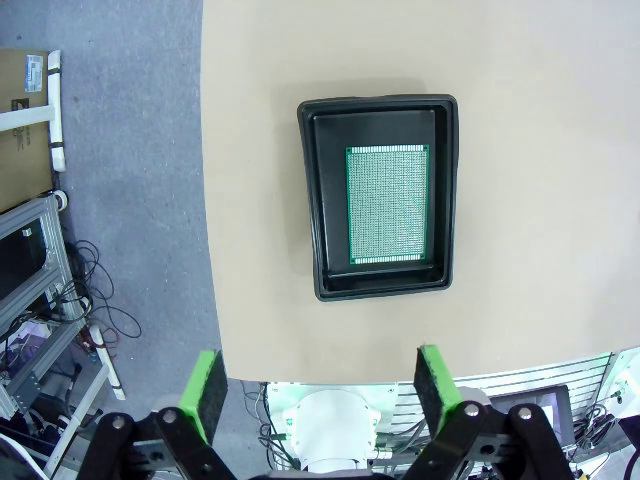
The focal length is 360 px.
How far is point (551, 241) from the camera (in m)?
0.367
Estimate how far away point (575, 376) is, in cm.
64.8
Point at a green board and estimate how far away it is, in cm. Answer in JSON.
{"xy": [387, 177], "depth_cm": 33.8}
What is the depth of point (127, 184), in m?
1.239
